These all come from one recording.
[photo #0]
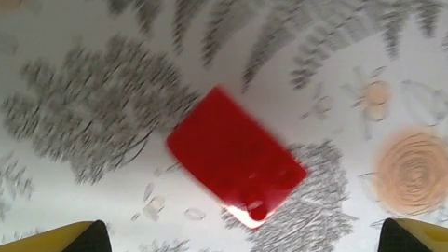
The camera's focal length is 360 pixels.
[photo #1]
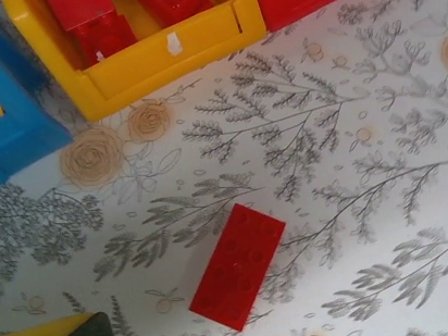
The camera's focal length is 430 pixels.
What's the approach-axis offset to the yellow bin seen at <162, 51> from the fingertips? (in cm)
about 18.0 cm

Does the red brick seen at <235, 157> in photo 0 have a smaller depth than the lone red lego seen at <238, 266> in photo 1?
yes

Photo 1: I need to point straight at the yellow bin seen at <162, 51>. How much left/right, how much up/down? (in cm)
left: 7.3 cm, up: 3.1 cm

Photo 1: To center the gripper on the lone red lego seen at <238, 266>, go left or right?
left

